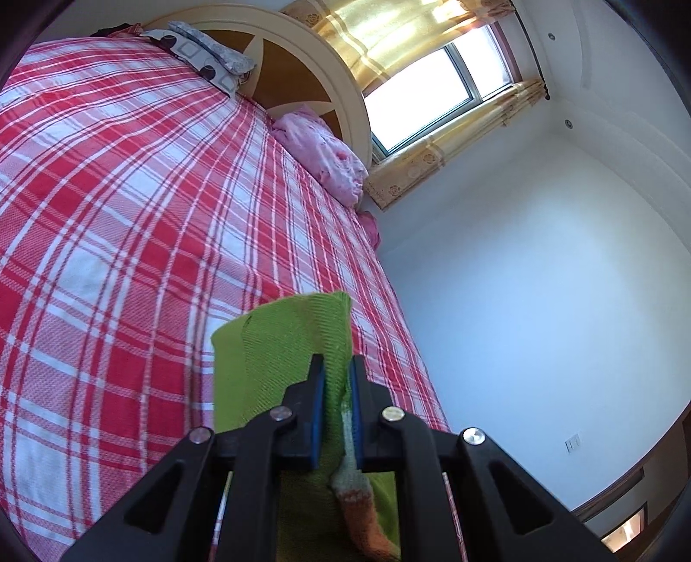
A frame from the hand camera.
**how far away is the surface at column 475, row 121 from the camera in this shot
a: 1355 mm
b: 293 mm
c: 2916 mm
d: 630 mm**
a

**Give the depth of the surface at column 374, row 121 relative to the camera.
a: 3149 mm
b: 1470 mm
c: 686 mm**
b

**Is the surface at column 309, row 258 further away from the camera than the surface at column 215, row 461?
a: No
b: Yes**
b

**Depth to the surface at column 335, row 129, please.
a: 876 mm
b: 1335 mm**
b

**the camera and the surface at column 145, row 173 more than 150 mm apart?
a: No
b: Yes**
b

